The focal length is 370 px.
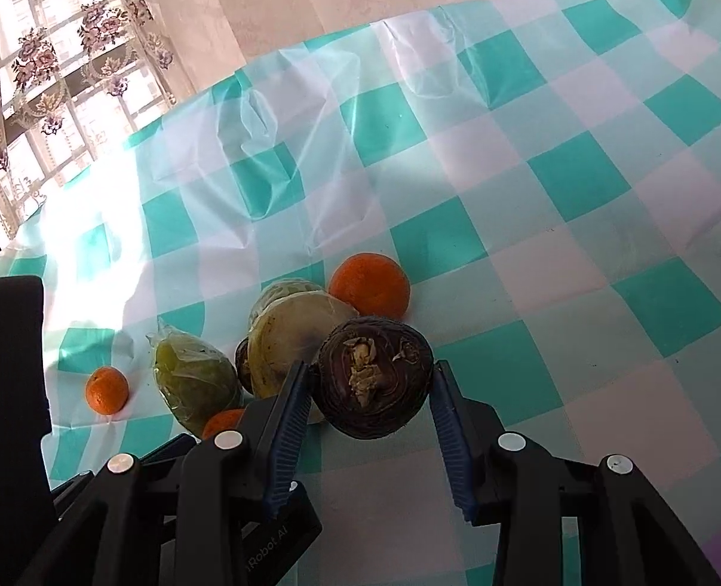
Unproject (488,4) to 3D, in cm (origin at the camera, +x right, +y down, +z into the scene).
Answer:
(10.4, -23.8, 22.1)

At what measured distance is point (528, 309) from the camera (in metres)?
0.182

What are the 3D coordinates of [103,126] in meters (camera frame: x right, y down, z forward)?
(-0.892, -0.559, 0.942)

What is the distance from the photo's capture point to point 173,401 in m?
0.162

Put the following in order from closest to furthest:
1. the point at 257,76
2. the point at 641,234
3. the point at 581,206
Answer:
1. the point at 641,234
2. the point at 581,206
3. the point at 257,76

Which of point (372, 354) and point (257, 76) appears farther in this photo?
point (257, 76)

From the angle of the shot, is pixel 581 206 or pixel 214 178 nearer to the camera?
pixel 581 206

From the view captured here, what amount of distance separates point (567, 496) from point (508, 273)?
160 millimetres

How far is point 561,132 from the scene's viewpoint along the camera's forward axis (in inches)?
8.68

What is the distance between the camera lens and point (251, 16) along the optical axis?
0.610 metres

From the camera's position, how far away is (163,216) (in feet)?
1.011

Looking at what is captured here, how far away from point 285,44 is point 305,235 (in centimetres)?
66.0

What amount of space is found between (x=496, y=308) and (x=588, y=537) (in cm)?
14.5

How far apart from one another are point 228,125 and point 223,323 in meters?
0.166

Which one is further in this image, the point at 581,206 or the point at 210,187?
the point at 210,187

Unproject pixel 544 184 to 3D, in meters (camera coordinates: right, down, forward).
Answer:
(0.125, -0.073, 0.220)

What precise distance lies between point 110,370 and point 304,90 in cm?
27.9

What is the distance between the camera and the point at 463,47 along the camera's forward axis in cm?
24.0

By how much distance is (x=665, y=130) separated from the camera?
17.1 centimetres

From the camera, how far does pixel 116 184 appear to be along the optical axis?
300 mm

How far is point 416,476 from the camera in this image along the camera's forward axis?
0.140 metres

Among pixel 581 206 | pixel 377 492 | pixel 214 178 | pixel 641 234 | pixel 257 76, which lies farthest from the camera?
pixel 214 178

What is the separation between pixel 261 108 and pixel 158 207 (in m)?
0.136
